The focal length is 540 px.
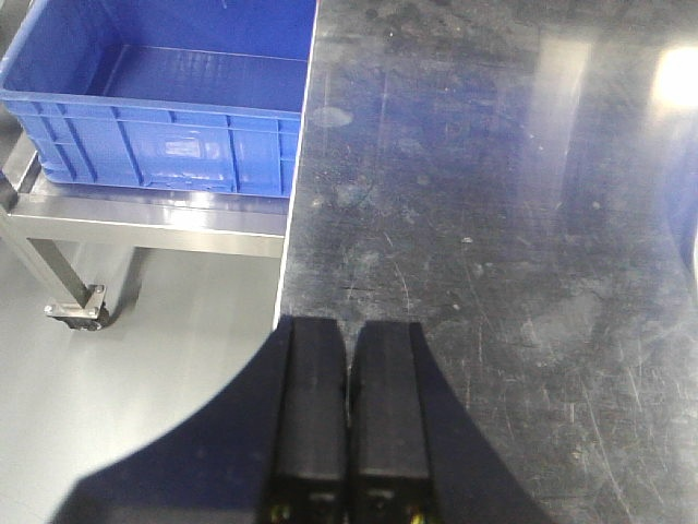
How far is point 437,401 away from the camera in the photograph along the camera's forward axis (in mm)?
92

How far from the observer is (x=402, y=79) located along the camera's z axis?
35.7 cm

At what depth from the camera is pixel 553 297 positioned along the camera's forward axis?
0.888 feet

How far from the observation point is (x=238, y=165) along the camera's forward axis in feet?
2.461

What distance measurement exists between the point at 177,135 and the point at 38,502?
694 millimetres

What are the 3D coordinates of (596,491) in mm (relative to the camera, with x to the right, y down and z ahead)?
(105, 104, 222)

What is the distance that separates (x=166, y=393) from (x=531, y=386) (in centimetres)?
94.1

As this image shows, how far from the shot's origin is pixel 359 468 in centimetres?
7.8

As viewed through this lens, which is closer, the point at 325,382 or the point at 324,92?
the point at 325,382

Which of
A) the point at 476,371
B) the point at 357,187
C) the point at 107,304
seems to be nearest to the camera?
the point at 476,371

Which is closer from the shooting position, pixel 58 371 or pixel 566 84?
pixel 566 84

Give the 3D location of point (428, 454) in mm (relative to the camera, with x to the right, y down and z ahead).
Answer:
(13, 32, 81)

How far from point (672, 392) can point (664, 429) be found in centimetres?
1.9

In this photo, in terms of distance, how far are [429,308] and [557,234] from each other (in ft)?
0.287

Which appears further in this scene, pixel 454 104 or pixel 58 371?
pixel 58 371

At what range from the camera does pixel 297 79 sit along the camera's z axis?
95.9 cm

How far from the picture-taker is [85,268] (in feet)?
3.940

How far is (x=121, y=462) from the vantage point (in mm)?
70

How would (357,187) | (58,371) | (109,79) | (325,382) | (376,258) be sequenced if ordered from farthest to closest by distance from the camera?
1. (58,371)
2. (109,79)
3. (357,187)
4. (376,258)
5. (325,382)

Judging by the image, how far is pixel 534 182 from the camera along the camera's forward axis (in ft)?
1.025

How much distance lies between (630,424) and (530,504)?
0.206 meters

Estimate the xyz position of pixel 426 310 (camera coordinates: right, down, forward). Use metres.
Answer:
(0.043, 0.036, 0.262)

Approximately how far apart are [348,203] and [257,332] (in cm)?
89.0
